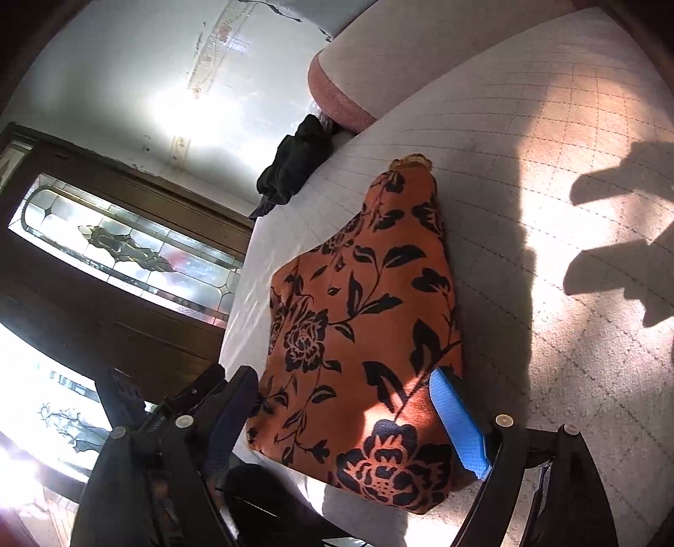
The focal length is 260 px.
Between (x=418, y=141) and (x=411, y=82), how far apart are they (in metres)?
0.230

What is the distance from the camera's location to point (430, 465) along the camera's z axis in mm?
114

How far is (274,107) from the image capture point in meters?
0.757

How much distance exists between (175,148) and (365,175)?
3.655 feet

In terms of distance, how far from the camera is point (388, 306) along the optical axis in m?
0.170

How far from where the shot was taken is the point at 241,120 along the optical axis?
0.809 metres

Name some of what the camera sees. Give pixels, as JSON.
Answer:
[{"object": "stained-glass window", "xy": [126, 252]}]

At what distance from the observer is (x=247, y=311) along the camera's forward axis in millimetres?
617

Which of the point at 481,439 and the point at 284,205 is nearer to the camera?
the point at 481,439

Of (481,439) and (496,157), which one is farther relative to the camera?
(496,157)

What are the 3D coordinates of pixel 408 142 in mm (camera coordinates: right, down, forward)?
(101, -230, 332)

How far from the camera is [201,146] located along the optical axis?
919 millimetres

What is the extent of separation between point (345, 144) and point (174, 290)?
3.037 ft

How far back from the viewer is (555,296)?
12.5 cm

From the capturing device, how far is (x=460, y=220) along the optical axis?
0.697ft

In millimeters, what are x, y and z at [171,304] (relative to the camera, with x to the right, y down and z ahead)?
(-741, 43, 953)

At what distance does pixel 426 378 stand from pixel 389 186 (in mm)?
165

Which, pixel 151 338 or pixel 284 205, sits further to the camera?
pixel 151 338
